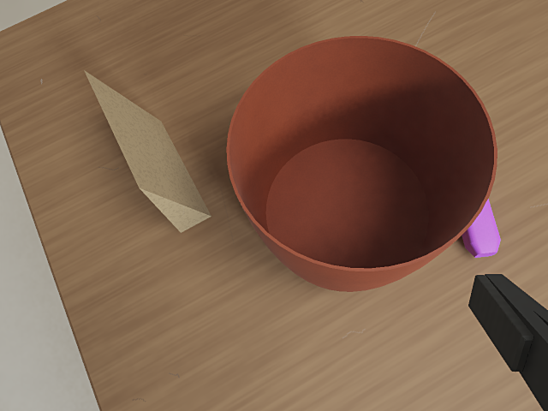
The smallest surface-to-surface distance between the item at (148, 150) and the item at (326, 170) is 1.3in.
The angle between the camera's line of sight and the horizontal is 68°.
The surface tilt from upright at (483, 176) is 1°.
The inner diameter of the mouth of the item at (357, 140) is 4.1in.
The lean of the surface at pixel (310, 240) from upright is 90°.
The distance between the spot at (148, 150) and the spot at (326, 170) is 3.9in.
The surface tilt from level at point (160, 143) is 73°.
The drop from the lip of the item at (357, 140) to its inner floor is 3.0in.
